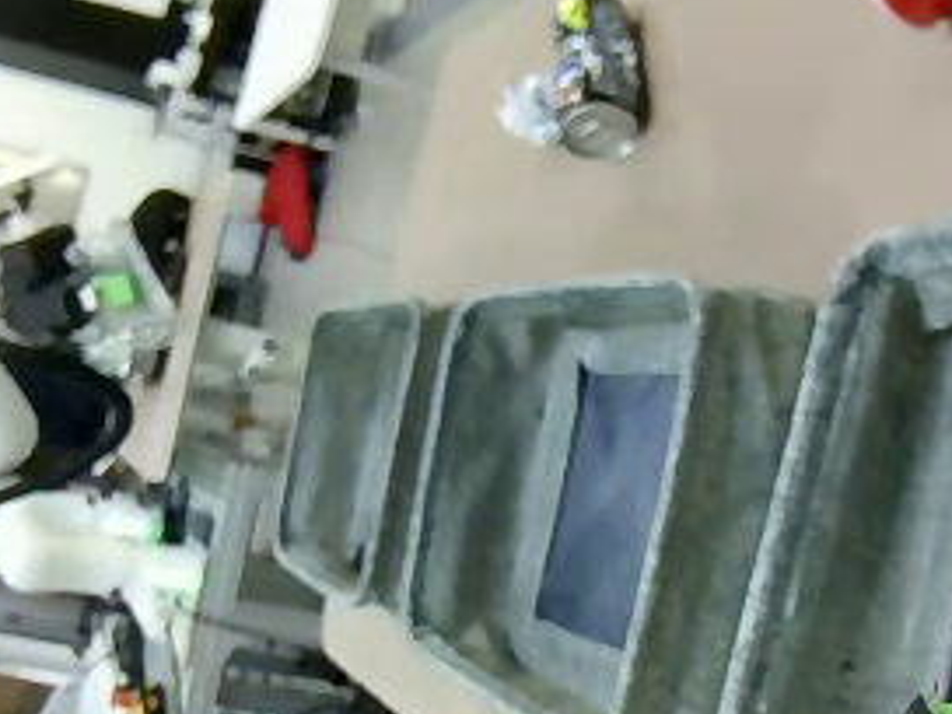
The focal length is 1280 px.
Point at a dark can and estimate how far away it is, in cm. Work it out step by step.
Pixel: (596, 85)
Edges: (551, 77), (645, 77)
Size in the image = 645 - 551 = 94 px
Physical size ≈ 6.3 cm
Distance from the camera = focal length * physical size / size in the image = 1280 * 6.3 / 94 = 85.8 cm
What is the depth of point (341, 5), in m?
2.074
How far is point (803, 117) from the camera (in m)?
0.635
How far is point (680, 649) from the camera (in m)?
0.544
